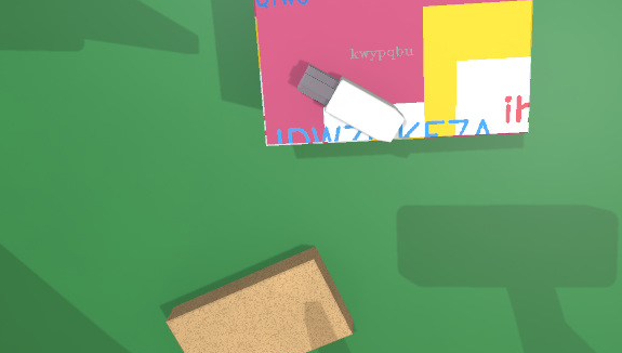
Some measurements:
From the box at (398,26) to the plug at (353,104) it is 0.040 m.
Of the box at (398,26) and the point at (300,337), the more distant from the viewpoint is the point at (300,337).
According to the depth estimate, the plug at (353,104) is 0.263 m from the camera.
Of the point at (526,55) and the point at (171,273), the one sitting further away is the point at (171,273).
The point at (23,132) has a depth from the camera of 0.370 m.
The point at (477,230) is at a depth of 0.370 m.
